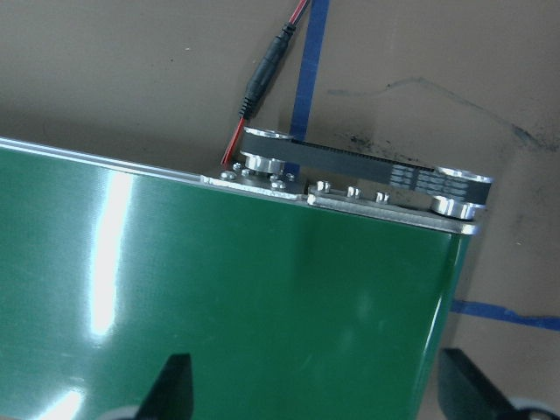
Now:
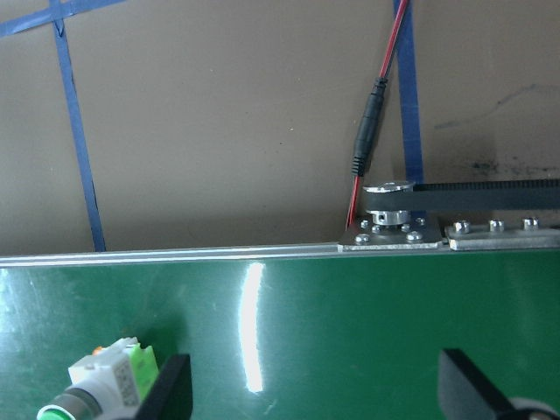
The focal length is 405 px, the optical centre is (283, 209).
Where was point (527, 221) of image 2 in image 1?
[379, 195]
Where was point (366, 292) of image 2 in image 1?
[217, 229]
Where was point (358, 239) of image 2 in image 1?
[223, 175]
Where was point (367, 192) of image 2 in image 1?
[247, 133]
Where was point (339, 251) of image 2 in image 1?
[202, 182]
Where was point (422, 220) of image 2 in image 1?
[292, 176]
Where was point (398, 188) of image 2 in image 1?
[277, 136]
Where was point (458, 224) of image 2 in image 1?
[320, 183]
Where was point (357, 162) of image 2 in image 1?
[246, 103]
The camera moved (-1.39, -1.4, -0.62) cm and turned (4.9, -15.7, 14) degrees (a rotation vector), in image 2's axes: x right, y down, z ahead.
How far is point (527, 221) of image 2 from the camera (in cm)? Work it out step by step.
Same point in image 1: (379, 195)
Lens distortion: small
Without the rotation = (379, 195) rotated by (-4.9, 15.7, -14) degrees = (504, 190)
Disparity in y = 190 - 221 = -31 px
Pixels from centre = 190 - 209 = -19 px
Depth = (focal length * move down - pixels from centre * move ahead) / disparity = (405 * (-1.4) - (-19) * (-0.62)) / (-31) = (-567 - 11.78) / (-31) = -578.78 / (-31) = 18.7 cm
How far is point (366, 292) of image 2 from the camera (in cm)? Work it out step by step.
Same point in image 1: (217, 229)
Lens distortion: small
Without the rotation = (217, 229) rotated by (-4.9, 15.7, -14) degrees = (339, 266)
Disparity in x = 339 - 366 = -27 px
Pixels from centre = 339 - 283 = 56 px
Depth = (focal length * move right - pixels from centre * move ahead) / disparity = (405 * (-1.39) - 56 * (-0.62)) / (-27) = (-562.95 - (-34.72)) / (-27) = -528.23 / (-27) = 19.6 cm
